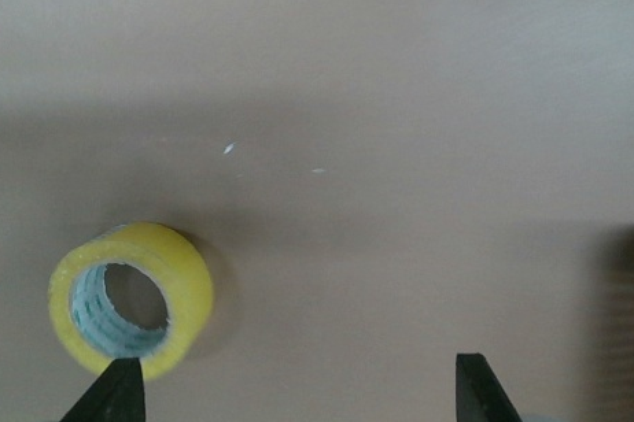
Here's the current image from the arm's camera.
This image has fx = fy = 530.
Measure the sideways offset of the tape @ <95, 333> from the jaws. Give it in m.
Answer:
It comes to 0.154 m left.
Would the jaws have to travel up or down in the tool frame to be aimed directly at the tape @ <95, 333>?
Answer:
Move the gripper down.
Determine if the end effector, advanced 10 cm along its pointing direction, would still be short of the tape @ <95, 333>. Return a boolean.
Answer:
true
